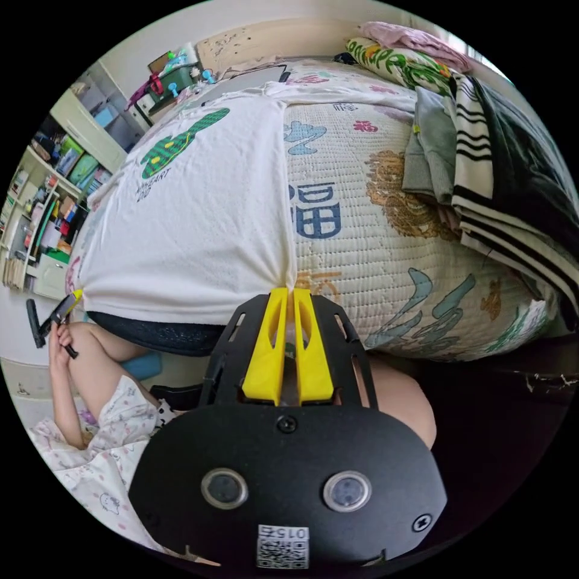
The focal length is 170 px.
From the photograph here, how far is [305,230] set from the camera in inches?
16.27

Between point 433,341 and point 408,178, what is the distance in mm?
500

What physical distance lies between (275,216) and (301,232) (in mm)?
83

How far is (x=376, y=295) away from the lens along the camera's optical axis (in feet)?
1.237

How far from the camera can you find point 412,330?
15.32 inches

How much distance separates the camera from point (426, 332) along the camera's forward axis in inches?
15.06

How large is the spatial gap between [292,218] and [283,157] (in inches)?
10.61

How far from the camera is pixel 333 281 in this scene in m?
0.394

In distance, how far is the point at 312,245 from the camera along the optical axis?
399mm

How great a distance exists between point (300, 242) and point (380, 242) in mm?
204

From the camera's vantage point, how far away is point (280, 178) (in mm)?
443

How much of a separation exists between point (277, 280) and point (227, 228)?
199 mm

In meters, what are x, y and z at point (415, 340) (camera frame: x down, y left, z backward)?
(0.118, -0.361, -0.404)

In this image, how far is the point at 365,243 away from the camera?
0.387m

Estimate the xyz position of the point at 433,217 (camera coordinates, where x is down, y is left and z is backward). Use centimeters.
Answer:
(-24.0, -42.6, -36.5)

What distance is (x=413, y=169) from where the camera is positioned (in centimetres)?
35.9

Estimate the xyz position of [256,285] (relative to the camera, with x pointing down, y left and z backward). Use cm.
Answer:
(-3.3, 8.3, -41.7)

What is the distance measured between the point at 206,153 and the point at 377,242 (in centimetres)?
73.8
